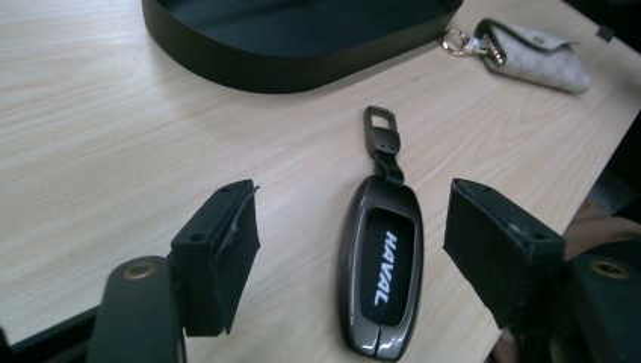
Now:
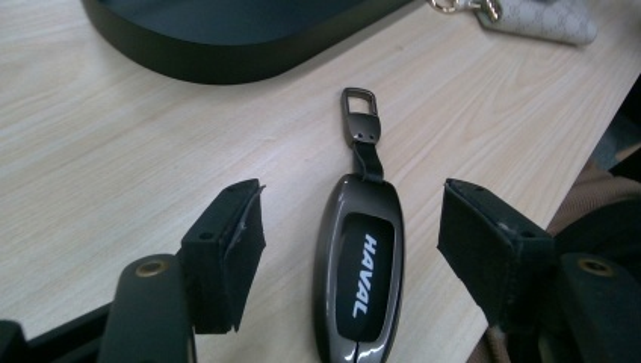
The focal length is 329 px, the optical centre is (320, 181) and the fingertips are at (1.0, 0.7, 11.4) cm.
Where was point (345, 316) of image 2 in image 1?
[367, 303]
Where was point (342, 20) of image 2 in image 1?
[368, 48]
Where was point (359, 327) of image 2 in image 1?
[380, 314]
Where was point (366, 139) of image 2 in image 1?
[387, 150]
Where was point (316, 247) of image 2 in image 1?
[340, 239]
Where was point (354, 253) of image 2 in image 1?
[376, 246]
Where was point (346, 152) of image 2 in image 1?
[368, 160]
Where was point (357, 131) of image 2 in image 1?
[379, 141]
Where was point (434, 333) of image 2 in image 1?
[450, 332]
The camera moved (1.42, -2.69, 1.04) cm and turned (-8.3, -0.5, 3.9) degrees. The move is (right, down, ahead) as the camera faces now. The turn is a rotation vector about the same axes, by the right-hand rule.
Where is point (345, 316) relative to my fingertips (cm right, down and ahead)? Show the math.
Same point in image 1: (367, 303)
Lens distortion: small
Without the rotation = (367, 303) rotated by (8.3, 0.5, -3.9) degrees = (374, 248)
Shift in y = 248 − 316 = -68 px
Pixels from centre = 248 − 181 = 67 px
Depth = (focal length × move down − pixels from centre × move ahead) ÷ shift = (329 × (-2.69) − 67 × 1.04) ÷ (-68) = (-885.01 − 69.68) ÷ (-68) = -954.69 ÷ (-68) = 14.0 cm
Right of the camera = (x − centre x) × depth ÷ focal length = (345 − 320) × 14.0 ÷ 329 = 1.1 cm
Down from the camera = (y − centre y) × depth ÷ focal length = (316 − 181) × 14.0 ÷ 329 = 5.7 cm
From the fingertips = (right, down, depth) − fingertips = (1.1, 5.7, 14.0) − (1.0, 0.7, 11.4) = (0.1, 5.0, 2.6) cm
Would closing now pinch that exact spot? no
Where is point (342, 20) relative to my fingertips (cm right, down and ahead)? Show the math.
Same point in image 1: (368, 48)
Lens distortion: small
Without the rotation = (368, 48) rotated by (8.3, 0.5, -3.9) degrees = (363, -15)
Shift in y = -15 − 20 = -35 px
Pixels from centre = -15 − 181 = -196 px
Depth = (focal length × move down − pixels from centre × move ahead) ÷ shift = (329 × (-2.69) − (-196) × 1.04) ÷ (-35) = (-885.01 − (-203.84)) ÷ (-35) = -681.17 ÷ (-35) = 19.5 cm
Right of the camera = (x − centre x) × depth ÷ focal length = (342 − 320) × 19.5 ÷ 329 = 1.3 cm
Down from the camera = (y − centre y) × depth ÷ focal length = (20 − 181) × 19.5 ÷ 329 = -9.5 cm
From the fingertips = (right, down, depth) − fingertips = (1.3, -9.5, 19.5) − (1.0, 0.7, 11.4) = (0.3, -10.2, 8.1) cm
Would closing now pinch that exact spot? no
